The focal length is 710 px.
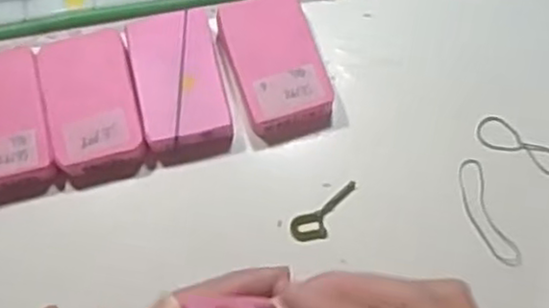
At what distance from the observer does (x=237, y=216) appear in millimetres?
361

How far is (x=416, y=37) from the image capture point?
1.291 ft

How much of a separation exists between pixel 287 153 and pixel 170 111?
0.213 feet

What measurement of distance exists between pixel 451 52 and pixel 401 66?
0.094 feet

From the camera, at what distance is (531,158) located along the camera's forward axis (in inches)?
14.63

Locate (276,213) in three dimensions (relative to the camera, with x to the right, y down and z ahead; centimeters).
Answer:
(0.1, 3.0, 36.1)

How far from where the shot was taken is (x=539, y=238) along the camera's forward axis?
1.174 ft

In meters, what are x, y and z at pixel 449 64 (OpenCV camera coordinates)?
(0.095, -0.049, 0.387)

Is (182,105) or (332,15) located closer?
(182,105)

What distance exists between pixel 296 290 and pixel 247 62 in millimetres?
150

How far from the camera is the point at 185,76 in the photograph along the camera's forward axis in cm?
36.5

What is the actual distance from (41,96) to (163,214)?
8.8cm

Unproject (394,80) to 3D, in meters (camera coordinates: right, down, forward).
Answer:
(0.065, -0.040, 0.386)

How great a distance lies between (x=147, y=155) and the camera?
0.365 meters

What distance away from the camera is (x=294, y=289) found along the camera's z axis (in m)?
0.256

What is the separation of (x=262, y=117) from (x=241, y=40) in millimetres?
45

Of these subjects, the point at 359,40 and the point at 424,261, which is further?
the point at 359,40

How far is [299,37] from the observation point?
1.226 ft

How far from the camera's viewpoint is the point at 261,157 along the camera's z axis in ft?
1.222

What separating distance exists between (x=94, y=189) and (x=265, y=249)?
0.095 metres

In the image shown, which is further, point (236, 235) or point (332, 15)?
point (332, 15)
